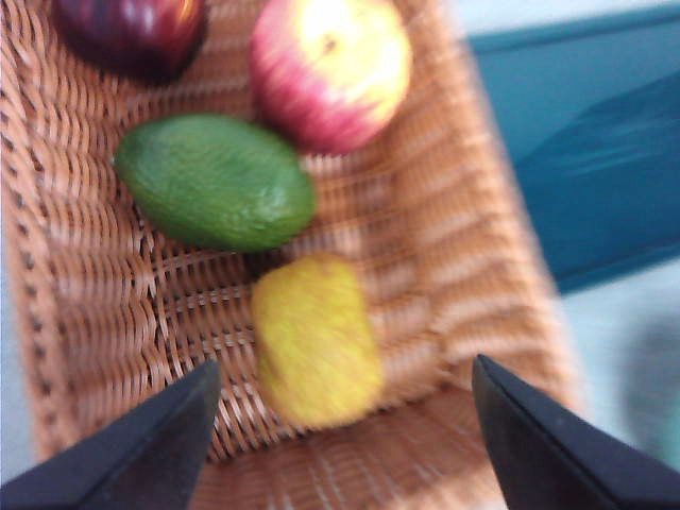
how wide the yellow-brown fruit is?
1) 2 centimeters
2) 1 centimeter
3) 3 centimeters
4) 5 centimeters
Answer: 4
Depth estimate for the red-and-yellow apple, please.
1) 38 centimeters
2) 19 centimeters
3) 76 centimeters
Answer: 2
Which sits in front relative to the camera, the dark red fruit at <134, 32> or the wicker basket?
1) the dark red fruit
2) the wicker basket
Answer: 1
